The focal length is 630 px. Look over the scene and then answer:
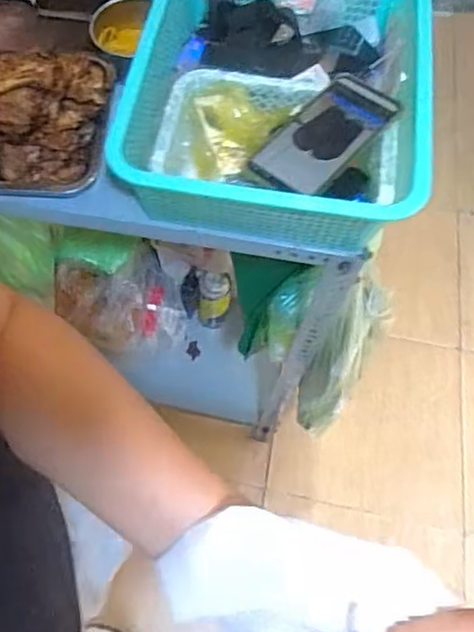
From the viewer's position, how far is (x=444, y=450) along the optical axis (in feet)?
4.686

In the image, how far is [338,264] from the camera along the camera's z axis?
690 millimetres

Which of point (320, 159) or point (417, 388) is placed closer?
point (320, 159)

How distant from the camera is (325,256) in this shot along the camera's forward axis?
0.680m

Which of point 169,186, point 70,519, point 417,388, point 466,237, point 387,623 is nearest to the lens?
point 387,623

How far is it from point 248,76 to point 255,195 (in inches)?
7.09

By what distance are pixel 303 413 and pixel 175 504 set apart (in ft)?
2.146

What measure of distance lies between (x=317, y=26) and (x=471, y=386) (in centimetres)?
102.4

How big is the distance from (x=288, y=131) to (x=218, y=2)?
0.803 feet

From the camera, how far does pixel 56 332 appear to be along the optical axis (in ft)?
1.387

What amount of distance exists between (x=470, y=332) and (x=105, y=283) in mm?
873

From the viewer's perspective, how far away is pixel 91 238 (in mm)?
1275

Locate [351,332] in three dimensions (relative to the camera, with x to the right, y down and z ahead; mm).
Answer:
(151, 18, 895)

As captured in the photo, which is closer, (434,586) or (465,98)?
(434,586)

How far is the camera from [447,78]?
78.30 inches

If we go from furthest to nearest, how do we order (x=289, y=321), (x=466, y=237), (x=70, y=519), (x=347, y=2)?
(x=466, y=237)
(x=289, y=321)
(x=347, y=2)
(x=70, y=519)

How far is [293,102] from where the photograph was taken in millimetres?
681

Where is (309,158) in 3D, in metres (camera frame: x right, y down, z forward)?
(0.069, -0.153, 0.607)

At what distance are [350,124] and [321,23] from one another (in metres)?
0.206

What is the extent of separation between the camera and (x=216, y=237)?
66.6cm

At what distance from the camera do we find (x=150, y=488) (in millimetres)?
389

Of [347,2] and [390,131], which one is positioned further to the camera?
[347,2]

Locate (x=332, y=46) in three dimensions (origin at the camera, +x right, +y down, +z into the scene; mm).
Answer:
(124, -349, 799)
